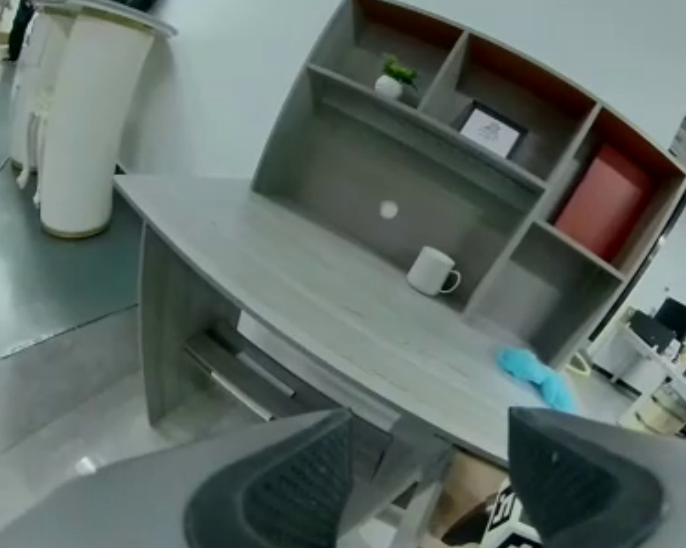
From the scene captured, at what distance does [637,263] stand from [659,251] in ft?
11.18

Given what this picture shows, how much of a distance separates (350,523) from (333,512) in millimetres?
628

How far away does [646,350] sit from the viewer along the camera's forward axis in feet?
5.31

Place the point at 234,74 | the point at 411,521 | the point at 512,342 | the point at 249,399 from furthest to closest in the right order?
the point at 234,74 > the point at 249,399 > the point at 512,342 > the point at 411,521

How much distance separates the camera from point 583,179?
444 mm

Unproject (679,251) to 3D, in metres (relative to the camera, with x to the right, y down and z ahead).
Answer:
(3.909, -0.290, 1.700)

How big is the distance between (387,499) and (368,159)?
768 millimetres

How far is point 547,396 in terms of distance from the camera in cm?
38.5

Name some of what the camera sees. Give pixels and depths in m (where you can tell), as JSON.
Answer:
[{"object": "tall white bin", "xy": [91, 114]}, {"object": "white mug", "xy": [434, 271], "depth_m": 0.599}, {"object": "blue cloth", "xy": [541, 377], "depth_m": 0.400}, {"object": "grey desk", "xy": [309, 287], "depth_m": 0.451}]

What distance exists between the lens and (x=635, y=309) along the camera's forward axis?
2.03 m

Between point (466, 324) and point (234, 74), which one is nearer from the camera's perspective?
point (466, 324)

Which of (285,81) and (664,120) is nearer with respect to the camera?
(664,120)

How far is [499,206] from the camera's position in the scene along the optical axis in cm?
58.5

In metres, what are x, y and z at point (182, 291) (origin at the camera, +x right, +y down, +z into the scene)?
(-0.393, 0.041, 0.687)

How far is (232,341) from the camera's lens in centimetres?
86.0

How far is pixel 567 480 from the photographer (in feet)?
0.15

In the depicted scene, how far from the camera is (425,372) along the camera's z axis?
36.5cm

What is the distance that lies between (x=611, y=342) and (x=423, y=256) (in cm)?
367.6
